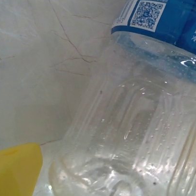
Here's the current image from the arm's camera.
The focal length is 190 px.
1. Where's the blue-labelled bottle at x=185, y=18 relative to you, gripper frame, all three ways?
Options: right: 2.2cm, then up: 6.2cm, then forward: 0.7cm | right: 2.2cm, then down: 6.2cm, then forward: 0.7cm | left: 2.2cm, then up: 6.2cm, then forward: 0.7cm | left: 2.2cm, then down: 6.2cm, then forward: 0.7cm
right: 2.2cm, then up: 6.2cm, then forward: 0.7cm
